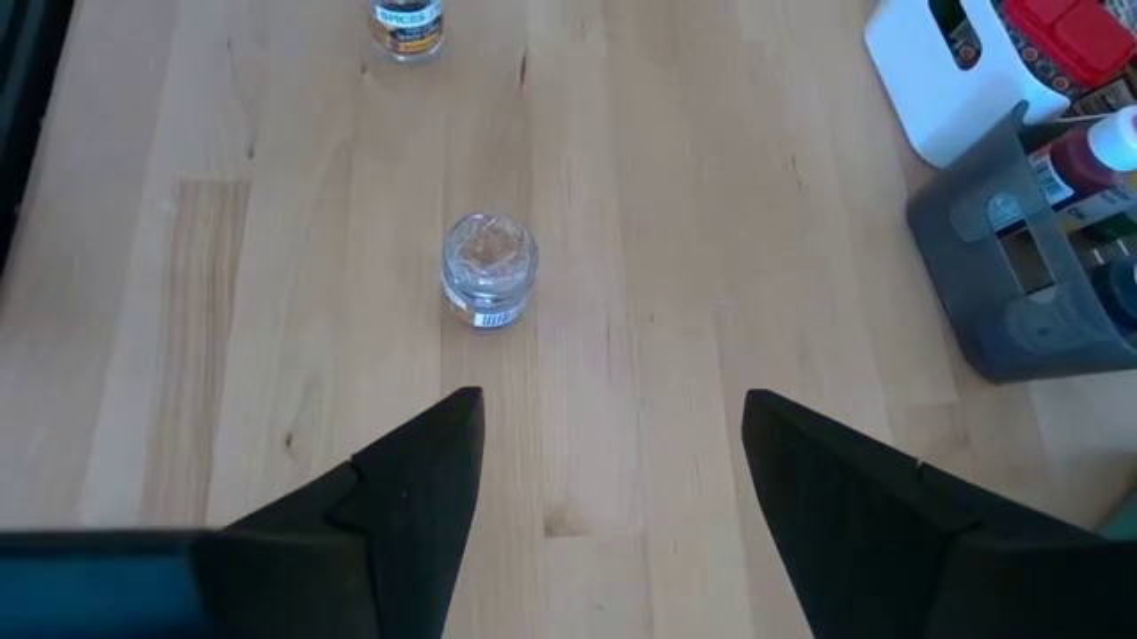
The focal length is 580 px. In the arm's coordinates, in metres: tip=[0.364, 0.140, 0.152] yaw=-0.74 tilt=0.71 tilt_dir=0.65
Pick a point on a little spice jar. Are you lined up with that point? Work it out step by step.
Little spice jar: pixel (491, 245)
Spot straight below the gripper: (533, 474)
Gap right in the picture ≈ -0.024 m
Gap up in the picture ≈ 0.086 m
Picture right, in the arm's axes = (cos(yaw), sin(yaw)) = (cos(-0.74), sin(-0.74)) = (0.738, -0.674)
Picture up, in the arm's axes = (-sin(yaw), cos(yaw)) = (0.674, 0.738)
Move = gap right · picture right + gap up · picture up = -0.024 · (0.738, -0.674) + 0.086 · (0.674, 0.738) = (0.040, 0.080) m
Goal = tip + move = (0.364, 0.140) + (0.040, 0.080) = (0.404, 0.220) m
Distance to move = √(0.040² + 0.080²) = 0.089 m
Lined up (within 0.02 m)? 0.089 ≥ 0.02, so no
